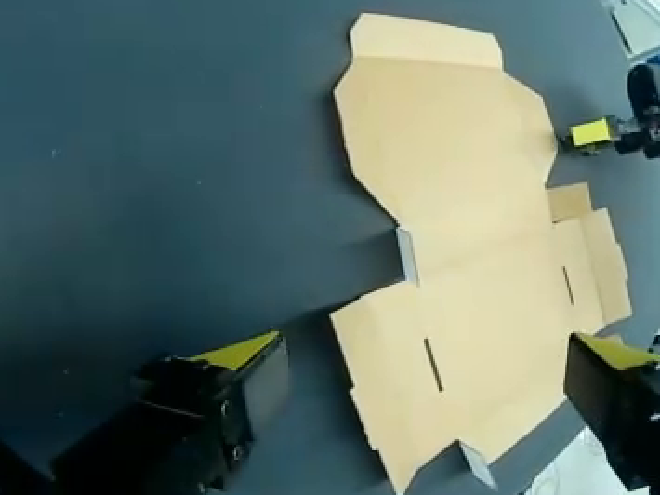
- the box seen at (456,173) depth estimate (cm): 31.2
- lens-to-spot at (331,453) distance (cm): 23.9
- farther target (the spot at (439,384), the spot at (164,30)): spot at (439,384)
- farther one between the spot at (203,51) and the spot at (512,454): spot at (512,454)
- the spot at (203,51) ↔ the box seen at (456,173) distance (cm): 22.4
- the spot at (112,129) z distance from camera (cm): 21.1
